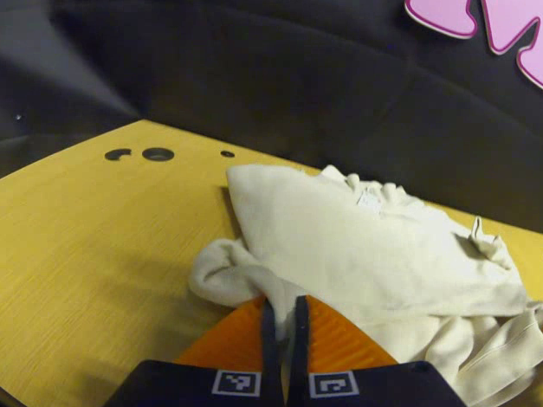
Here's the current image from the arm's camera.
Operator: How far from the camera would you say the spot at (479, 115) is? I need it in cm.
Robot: Approx. 32.3 cm
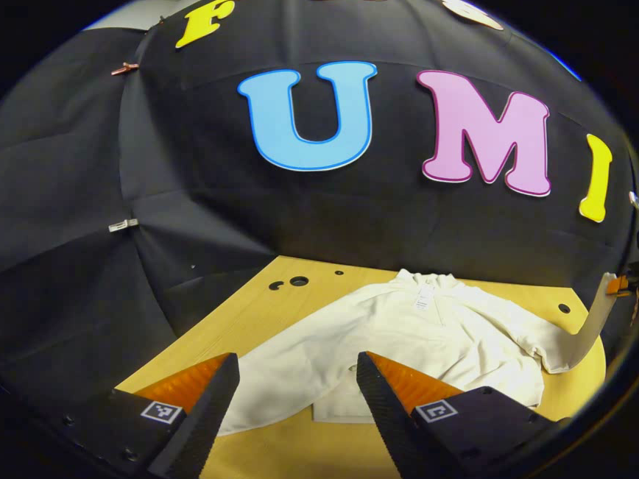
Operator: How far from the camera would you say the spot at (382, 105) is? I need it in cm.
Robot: Approx. 42.1 cm
